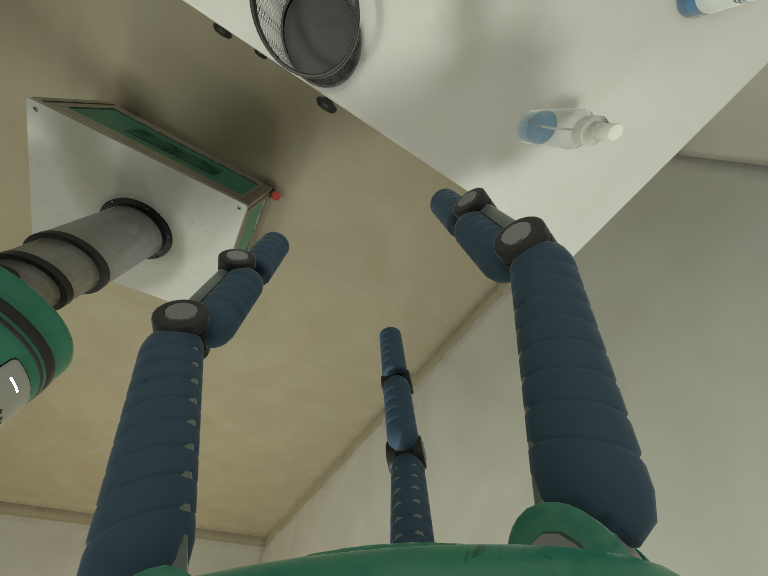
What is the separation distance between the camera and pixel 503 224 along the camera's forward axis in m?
0.093

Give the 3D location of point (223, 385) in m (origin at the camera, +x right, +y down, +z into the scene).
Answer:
(-0.990, 0.601, 1.711)

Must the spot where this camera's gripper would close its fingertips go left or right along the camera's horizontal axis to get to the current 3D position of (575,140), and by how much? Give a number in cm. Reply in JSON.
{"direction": "right", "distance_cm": 18.6}

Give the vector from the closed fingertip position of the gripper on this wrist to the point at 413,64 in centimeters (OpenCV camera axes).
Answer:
(4.1, -23.9, 14.1)

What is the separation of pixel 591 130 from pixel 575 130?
0.016m

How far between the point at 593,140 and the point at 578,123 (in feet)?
0.073

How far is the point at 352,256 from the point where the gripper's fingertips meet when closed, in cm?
115.0

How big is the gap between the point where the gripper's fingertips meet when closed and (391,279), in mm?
1211

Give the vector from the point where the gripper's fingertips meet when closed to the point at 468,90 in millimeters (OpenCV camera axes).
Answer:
(106, -220, 156)

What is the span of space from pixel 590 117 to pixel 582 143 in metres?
0.020

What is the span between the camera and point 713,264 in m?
0.718

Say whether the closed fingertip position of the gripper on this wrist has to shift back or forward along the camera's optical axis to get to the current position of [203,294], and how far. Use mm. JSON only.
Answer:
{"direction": "back", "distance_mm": 65}

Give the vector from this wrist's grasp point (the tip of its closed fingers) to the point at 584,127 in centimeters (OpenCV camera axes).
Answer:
(18.5, -13.3, 7.9)

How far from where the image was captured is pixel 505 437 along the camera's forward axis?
1030 millimetres

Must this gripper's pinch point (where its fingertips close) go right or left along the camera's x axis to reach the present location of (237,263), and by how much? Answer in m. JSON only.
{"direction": "left", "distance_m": 0.054}

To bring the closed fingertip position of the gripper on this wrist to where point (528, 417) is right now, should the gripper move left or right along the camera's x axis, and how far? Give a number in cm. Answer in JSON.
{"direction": "right", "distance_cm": 3.4}

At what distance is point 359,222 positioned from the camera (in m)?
1.216

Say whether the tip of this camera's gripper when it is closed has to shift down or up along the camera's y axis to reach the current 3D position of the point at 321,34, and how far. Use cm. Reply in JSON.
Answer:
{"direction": "up", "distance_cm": 25.4}

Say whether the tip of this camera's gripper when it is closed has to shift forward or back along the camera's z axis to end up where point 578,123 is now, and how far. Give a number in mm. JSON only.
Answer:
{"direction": "forward", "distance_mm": 86}

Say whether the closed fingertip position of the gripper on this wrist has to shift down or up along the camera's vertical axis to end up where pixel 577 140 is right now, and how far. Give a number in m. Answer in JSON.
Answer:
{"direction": "up", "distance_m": 0.127}
